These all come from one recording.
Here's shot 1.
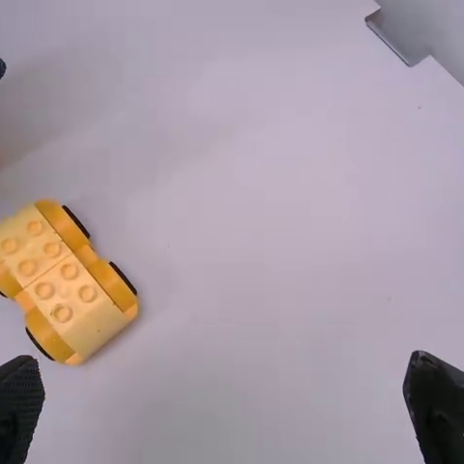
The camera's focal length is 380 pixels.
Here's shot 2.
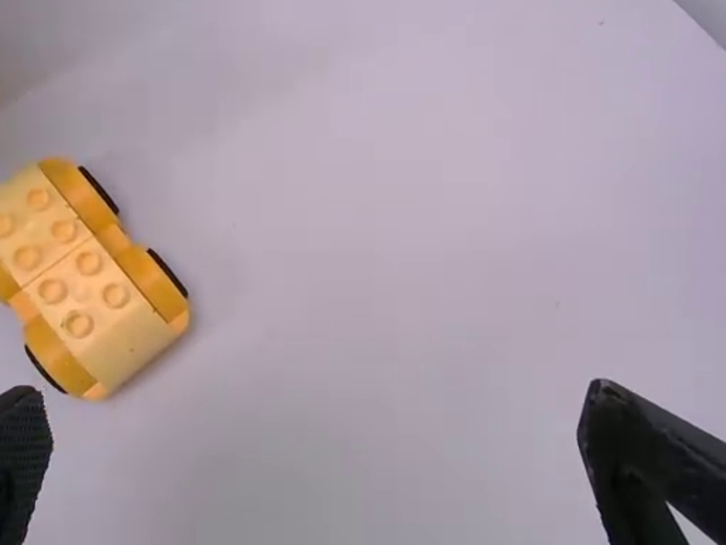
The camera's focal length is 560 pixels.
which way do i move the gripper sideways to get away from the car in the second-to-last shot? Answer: right
